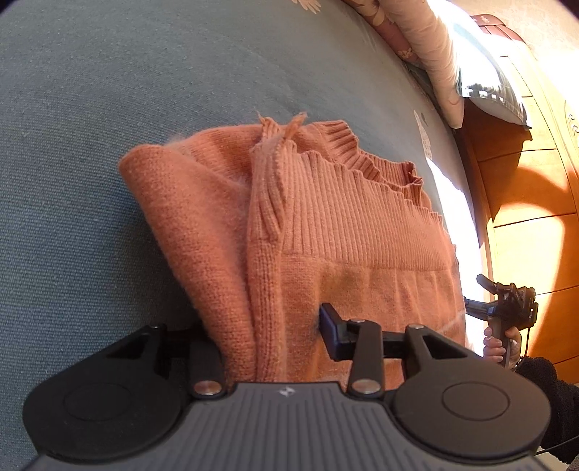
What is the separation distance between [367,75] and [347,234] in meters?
0.31

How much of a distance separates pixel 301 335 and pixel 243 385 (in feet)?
0.22

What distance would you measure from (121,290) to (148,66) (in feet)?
0.41

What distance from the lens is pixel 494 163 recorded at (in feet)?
2.48

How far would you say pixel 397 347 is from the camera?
93 mm

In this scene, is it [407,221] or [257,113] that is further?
[407,221]

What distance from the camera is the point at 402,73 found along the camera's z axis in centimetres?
52.7

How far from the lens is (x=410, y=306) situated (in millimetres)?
235

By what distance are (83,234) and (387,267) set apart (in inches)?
8.47

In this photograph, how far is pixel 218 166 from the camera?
12.6 centimetres

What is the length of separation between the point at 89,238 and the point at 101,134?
0.05 m

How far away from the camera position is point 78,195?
3.60 inches

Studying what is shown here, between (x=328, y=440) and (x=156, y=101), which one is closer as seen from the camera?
(x=328, y=440)

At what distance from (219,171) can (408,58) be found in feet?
2.59

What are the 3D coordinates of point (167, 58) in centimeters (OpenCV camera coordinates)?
(-7.5, -11.6, 12.7)

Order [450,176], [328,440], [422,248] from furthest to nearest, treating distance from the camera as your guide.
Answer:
[450,176]
[422,248]
[328,440]

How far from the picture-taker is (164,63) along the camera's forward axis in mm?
126

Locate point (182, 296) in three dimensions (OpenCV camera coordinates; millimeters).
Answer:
(-50, 24, 121)

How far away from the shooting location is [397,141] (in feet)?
1.16

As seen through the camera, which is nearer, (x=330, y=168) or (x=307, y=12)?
(x=330, y=168)

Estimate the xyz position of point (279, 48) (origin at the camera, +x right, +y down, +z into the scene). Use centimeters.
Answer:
(-0.6, -18.5, 20.6)

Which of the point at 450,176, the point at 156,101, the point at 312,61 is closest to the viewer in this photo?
the point at 156,101

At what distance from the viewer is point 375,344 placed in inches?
3.34
